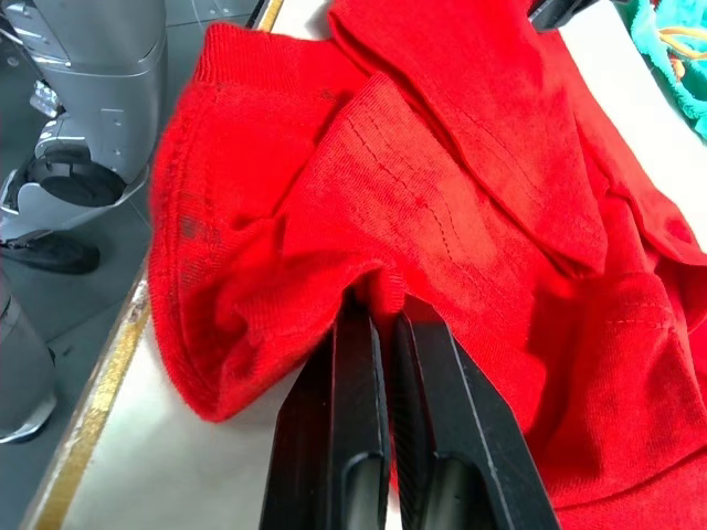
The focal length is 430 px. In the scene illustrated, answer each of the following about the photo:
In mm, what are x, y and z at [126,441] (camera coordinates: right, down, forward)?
(-44, 35, 83)

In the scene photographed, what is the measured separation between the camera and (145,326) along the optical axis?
0.092m

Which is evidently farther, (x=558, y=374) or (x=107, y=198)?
(x=107, y=198)

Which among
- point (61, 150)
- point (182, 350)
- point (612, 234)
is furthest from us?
point (61, 150)

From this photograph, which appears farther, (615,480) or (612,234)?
(612,234)

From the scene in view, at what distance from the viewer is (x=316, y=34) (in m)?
0.142

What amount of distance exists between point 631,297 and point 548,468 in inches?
2.35

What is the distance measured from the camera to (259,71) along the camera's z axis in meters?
0.115

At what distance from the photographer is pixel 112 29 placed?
30.0 centimetres

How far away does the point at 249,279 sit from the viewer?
0.088 metres

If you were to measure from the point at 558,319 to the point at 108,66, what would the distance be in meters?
0.356

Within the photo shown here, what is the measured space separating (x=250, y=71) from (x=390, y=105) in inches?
1.52

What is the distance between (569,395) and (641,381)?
0.018 m

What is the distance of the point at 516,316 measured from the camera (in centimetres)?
13.5

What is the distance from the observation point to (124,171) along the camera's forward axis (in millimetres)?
444

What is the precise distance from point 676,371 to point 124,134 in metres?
0.440

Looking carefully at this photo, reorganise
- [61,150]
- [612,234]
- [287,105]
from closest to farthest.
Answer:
[287,105], [612,234], [61,150]

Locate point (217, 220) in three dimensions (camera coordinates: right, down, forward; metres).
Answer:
(-0.030, -0.009, 0.093)

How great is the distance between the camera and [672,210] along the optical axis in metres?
0.195

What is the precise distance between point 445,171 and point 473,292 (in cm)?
3.7

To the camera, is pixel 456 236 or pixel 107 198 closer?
pixel 456 236

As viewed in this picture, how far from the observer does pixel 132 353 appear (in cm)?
8.9

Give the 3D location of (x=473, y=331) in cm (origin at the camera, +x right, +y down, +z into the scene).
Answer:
(3.3, 1.9, 12.0)
